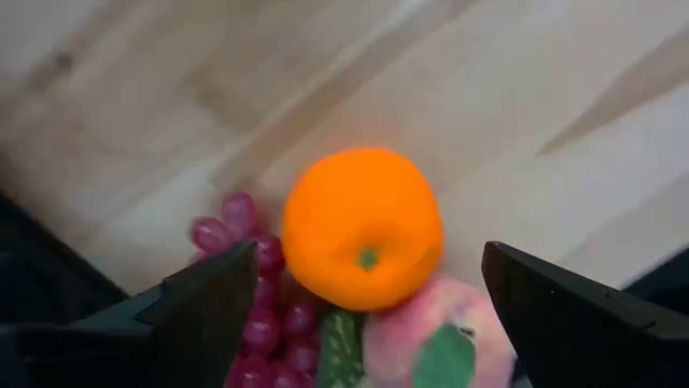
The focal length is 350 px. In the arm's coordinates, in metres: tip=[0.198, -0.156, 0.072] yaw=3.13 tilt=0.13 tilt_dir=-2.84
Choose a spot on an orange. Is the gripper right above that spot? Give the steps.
Orange: pixel (362, 225)
Where the gripper would land: (357, 209)
Offset right in the image ~ 0.002 m
Offset up in the image ~ -0.007 m
Image right, in the arm's axes = (cos(yaw), sin(yaw)) = (cos(3.13), sin(3.13)) = (-1.000, 0.012)
Image up, in the arm's axes = (-sin(yaw), cos(yaw)) = (-0.012, -1.000)
Move = offset right * image right + offset up * image up = 0.002 * (-1.000, 0.012) + (-0.007) * (-0.012, -1.000) = (-0.002, 0.007) m
New position = tip + move = (0.198, -0.156) + (-0.002, 0.007) = (0.196, -0.149) m
Length of the move = sqrt((-0.002)**2 + 0.007**2) = 0.007 m
Lined up (within 0.02 m)? 0.007 < 0.02, so yes
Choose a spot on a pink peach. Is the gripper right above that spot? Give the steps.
Pink peach: pixel (432, 350)
Where the gripper would land: (357, 209)
Offset right in the image ~ 0.034 m
Offset up in the image ~ -0.068 m
Image right, in the arm's axes = (cos(yaw), sin(yaw)) = (cos(3.13), sin(3.13)) = (-1.000, 0.012)
Image up, in the arm's axes = (-sin(yaw), cos(yaw)) = (-0.012, -1.000)
Move = offset right * image right + offset up * image up = 0.034 * (-1.000, 0.012) + (-0.068) * (-0.012, -1.000) = (-0.033, 0.068) m
New position = tip + move = (0.198, -0.156) + (-0.033, 0.068) = (0.165, -0.088) m
Length of the move = sqrt((-0.033)**2 + 0.068**2) = 0.076 m
Lined up (within 0.02 m)? 0.076 >= 0.02, so no
